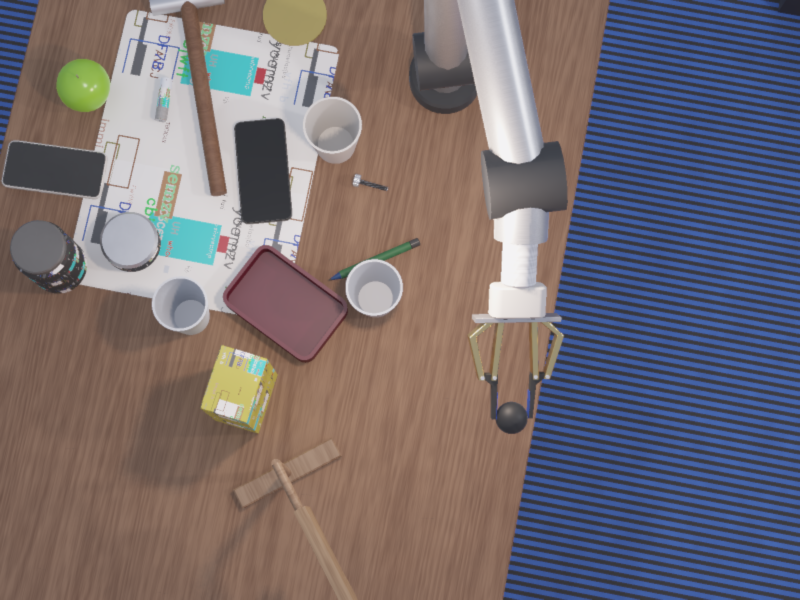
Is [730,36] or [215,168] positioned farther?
[730,36]

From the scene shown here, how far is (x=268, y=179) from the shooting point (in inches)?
87.30

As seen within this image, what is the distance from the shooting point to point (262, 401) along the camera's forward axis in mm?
2096

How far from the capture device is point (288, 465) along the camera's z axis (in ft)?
7.02

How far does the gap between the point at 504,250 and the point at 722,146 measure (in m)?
1.47

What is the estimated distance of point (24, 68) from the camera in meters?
2.26

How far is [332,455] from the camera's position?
2.14 m

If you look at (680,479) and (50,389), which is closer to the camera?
(50,389)

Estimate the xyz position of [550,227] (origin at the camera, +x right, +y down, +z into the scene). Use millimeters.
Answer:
(223, -108, 2212)

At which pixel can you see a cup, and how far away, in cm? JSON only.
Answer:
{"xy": [374, 288], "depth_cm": 219.3}

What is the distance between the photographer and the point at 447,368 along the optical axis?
2.17 m

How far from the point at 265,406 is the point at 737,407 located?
1.23 meters

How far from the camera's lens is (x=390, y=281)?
2163 millimetres

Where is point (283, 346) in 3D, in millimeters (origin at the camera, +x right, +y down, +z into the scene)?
(-168, 67, 2153)

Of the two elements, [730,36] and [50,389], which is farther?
[730,36]

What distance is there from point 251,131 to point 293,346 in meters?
0.33

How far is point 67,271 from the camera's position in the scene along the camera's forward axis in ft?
6.92

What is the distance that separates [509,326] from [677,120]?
1.10 m

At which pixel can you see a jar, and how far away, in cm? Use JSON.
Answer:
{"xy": [48, 256], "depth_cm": 206.3}
